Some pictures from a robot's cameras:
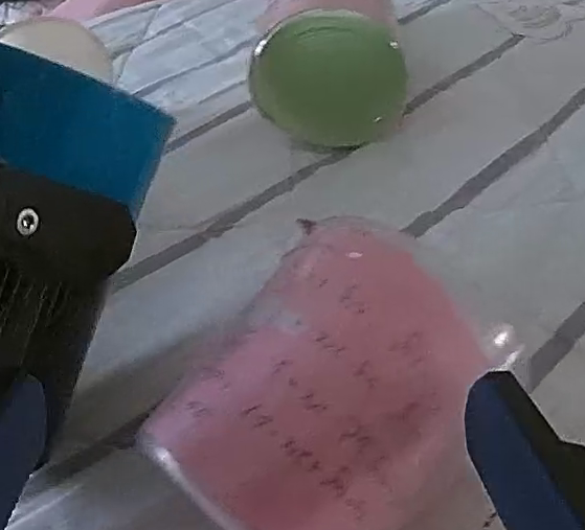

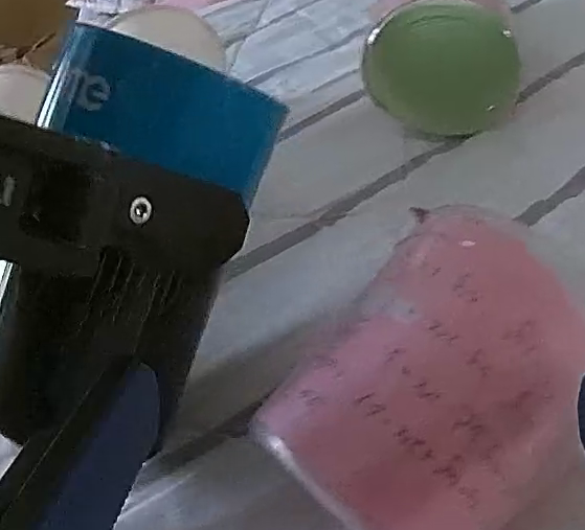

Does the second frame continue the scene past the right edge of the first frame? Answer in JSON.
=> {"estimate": "no"}
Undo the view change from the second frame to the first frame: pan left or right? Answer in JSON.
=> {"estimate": "left"}
